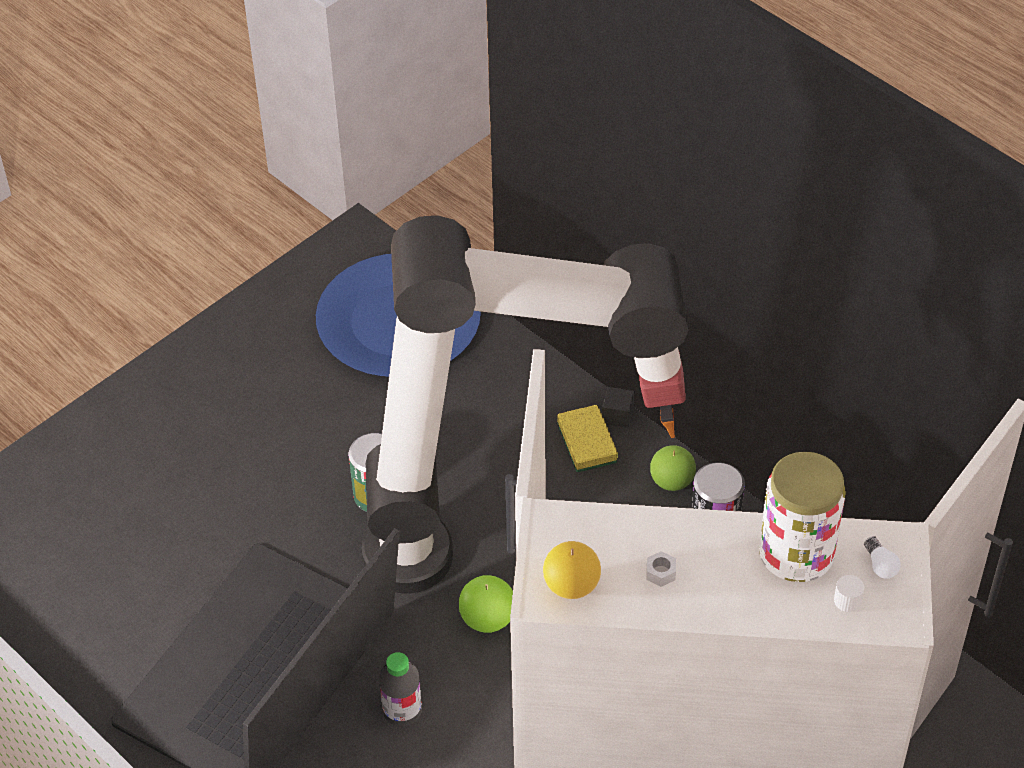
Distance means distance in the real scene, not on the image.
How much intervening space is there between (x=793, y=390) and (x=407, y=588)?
0.84 metres

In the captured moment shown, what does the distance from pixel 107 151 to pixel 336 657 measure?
79.13 inches

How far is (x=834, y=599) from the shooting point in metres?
2.39

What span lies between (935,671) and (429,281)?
87.7 centimetres

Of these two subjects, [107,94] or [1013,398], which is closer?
[1013,398]

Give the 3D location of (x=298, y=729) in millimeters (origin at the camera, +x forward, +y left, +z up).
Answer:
(2961, 294, -475)

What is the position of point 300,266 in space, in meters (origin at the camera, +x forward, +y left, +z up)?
(3.558, 0.349, 0.194)

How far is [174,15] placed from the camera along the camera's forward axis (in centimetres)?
493.3

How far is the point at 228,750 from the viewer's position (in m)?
2.96

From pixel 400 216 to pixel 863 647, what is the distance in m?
2.33

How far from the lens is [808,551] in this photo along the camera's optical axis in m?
2.35

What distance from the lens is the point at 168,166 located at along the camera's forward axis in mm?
4620

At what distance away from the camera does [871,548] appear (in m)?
2.41

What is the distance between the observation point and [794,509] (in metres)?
2.30

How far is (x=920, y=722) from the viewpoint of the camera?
2.98m

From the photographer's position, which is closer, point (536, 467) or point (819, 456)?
point (819, 456)
